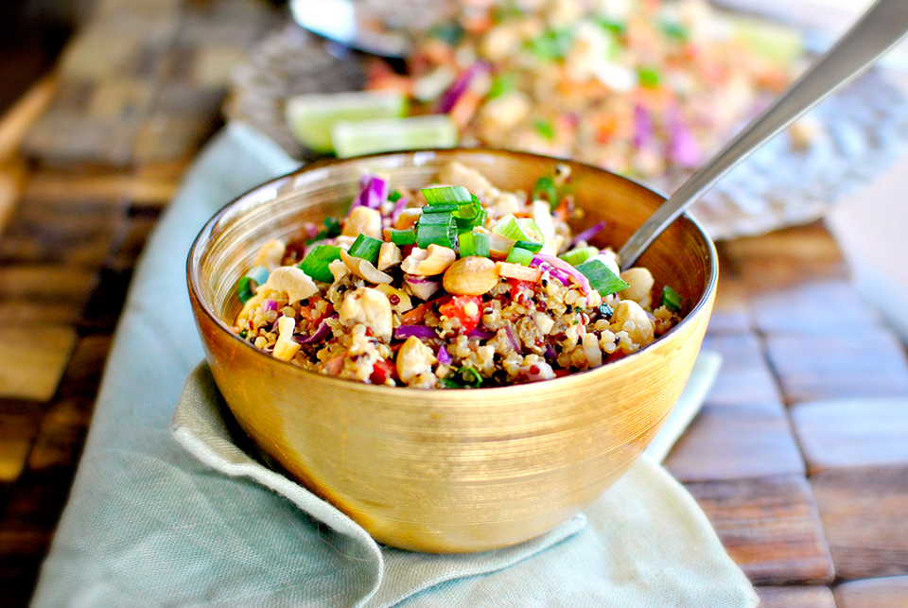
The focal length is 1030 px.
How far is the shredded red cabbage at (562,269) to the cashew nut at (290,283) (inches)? distance from the shredded red cabbage at (562,269) to the cashew nut at (290,283) is roughly 2.7 inches
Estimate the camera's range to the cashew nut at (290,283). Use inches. Along the camera's viewing axis, the cashew nut at (290,283) is 10.5 inches out.
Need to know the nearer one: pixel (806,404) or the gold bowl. Measured from the camera, the closer of pixel (806,404) and the gold bowl is the gold bowl.
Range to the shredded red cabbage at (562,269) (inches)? As far as I can tell, the shredded red cabbage at (562,269) is 10.3 inches from the camera.
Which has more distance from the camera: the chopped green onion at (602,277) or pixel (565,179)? Comparing how far pixel (565,179) and the chopped green onion at (602,277) are from the camera, the farther is pixel (565,179).
